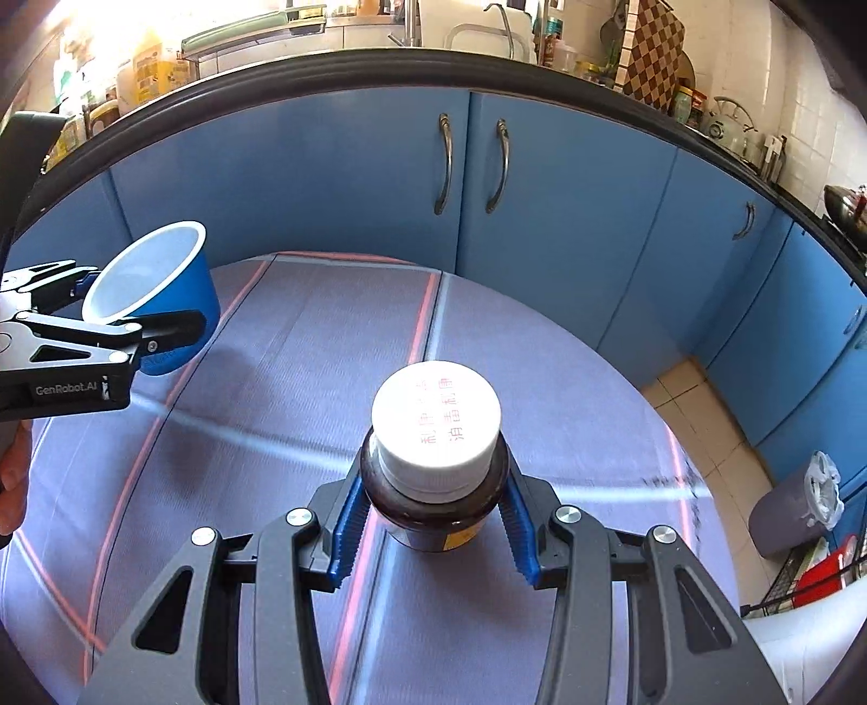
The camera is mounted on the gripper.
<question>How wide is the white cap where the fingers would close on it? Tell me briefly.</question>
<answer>Approximately 2.8 cm.</answer>
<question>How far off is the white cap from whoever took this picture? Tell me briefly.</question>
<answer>Estimated at 7.3 cm.</answer>
